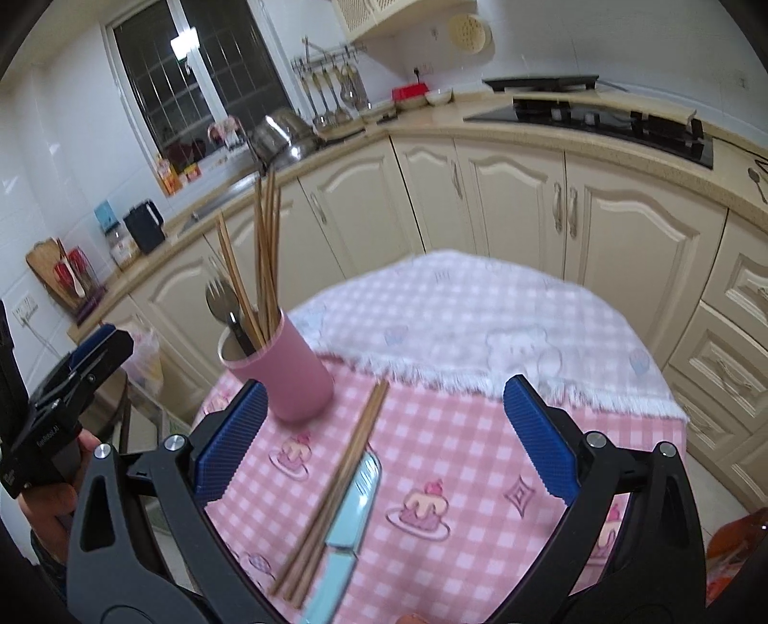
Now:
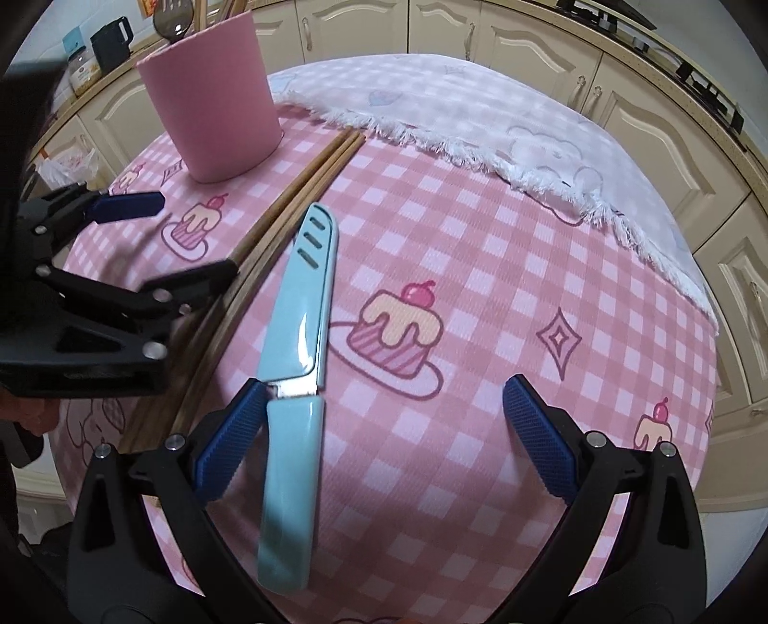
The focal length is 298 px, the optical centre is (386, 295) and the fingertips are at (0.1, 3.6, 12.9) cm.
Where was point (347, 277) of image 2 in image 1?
[395, 485]
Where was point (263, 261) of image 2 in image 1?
[346, 482]
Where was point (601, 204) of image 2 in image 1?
[555, 386]
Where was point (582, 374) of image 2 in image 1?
[536, 511]
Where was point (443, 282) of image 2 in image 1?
[446, 479]
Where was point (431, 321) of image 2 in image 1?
[441, 501]
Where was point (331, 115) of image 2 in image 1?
[362, 363]
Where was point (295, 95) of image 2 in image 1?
[332, 347]
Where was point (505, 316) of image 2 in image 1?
[484, 490]
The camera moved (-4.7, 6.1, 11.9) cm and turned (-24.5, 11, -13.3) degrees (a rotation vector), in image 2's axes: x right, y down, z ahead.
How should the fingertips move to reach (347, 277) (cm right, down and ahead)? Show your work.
Same point in image 1: (395, 485)
Lens distortion: too large to triangulate
Depth by eye ≈ 13.9 cm
Right of the camera = (x − centre x) × depth / focal length = (347 − 386) × 13.9 / 298 = -1.8 cm
Down from the camera = (y − centre y) × depth / focal length = (277 − 295) × 13.9 / 298 = -0.8 cm
Offset = (right, down, depth) − fingertips = (-1.8, -0.8, 13.9) − (0.1, 3.6, 12.9) = (-1.9, -4.4, 1.0) cm
Is that point where the fingertips would close? no
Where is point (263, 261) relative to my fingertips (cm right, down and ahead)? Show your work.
Same point in image 1: (346, 482)
Lens distortion: too large to triangulate
Depth by eye ≈ 13.8 cm
Right of the camera ≈ -6.1 cm
Down from the camera ≈ -1.7 cm
Offset = (right, down, depth) − fingertips = (-6.1, -1.7, 13.8) − (0.1, 3.6, 12.9) = (-6.2, -5.3, 0.9) cm
Is that point where the fingertips would close? no
